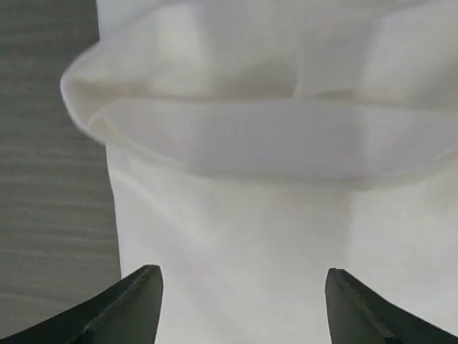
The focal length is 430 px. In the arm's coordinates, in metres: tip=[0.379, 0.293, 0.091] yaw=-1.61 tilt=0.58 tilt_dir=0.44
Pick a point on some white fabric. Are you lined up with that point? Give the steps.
White fabric: at (385, 120)
Where the gripper would land: (286, 208)
Error right in the image ≈ 0.042 m
Error up in the image ≈ 0.046 m
Image right, in the arm's axes = (cos(yaw), sin(yaw)) = (cos(-1.61), sin(-1.61)) = (-0.039, -0.999)
Image up, in the arm's axes = (-sin(yaw), cos(yaw)) = (0.999, -0.039)
Move = error right × image right + error up × image up = 0.042 × (-0.039, -0.999) + 0.046 × (0.999, -0.039) = (0.044, -0.044) m
New position = tip + move = (0.379, 0.293) + (0.044, -0.044) = (0.423, 0.249) m
Distance to move = √(0.044² + (-0.044)²) = 0.062 m
Lined up (within 0.02 m)? 0.062 ≥ 0.02, so no
